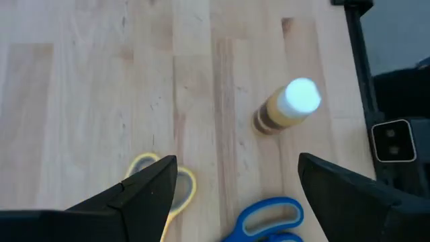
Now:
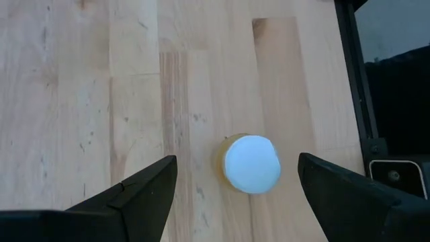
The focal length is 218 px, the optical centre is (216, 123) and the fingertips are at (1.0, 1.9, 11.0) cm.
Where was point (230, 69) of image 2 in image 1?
[265, 55]
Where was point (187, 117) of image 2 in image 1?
[233, 88]
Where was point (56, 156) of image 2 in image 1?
[132, 113]
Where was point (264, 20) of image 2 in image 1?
[290, 19]
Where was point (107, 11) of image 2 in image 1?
[171, 6]
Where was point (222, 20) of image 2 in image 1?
[258, 17]
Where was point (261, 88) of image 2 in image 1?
[288, 70]
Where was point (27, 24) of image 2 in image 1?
[111, 14]
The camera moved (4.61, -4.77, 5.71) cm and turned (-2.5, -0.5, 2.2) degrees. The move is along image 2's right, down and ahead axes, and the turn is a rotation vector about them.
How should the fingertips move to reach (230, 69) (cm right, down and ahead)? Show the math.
Match in image 1: (265, 55)
Lens distortion: small
With the camera's turn undone = (265, 55) rotated by (2.5, 0.5, -2.2) degrees = (265, 42)
Parallax in x = 265 - 230 = 35 px
Pixels from centre = 265 - 216 = 49 px
Depth = (focal length × move right - pixels from centre × move ahead) / parallax = (218 × 4.61 - 49 × 5.71) / 35 = (1004.98 - 279.79) / 35 = 725.19 / 35 = 20.7 cm
Right of the camera = (x - centre x) × depth / focal length = (230 - 216) × 20.7 / 218 = 1.3 cm
Down from the camera = (y - centre y) × depth / focal length = (69 - 123) × 20.7 / 218 = -5.1 cm
From the fingertips = (right, down, depth) - fingertips = (1.3, -5.1, 20.7) - (1.0, 1.9, 11.0) = (0.3, -7.0, 9.7) cm
Between the fingers? no
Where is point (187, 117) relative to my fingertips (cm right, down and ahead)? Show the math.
Match in image 1: (233, 88)
Lens distortion: small
With the camera's turn undone = (233, 88) rotated by (2.5, 0.5, -2.2) degrees = (234, 77)
Parallax in x = 234 - 187 = 47 px
Pixels from centre = 234 - 216 = 18 px
Depth = (focal length × move right - pixels from centre × move ahead) / parallax = (218 × 4.61 - 18 × 5.71) / 47 = (1004.98 - 102.78) / 47 = 902.2 / 47 = 19.2 cm
Right of the camera = (x - centre x) × depth / focal length = (187 - 216) × 19.2 / 218 = -2.6 cm
Down from the camera = (y - centre y) × depth / focal length = (117 - 123) × 19.2 / 218 = -0.5 cm
From the fingertips = (right, down, depth) - fingertips = (-2.6, -0.5, 19.2) - (1.0, 1.9, 11.0) = (-3.6, -2.4, 8.2) cm
Between the fingers? no
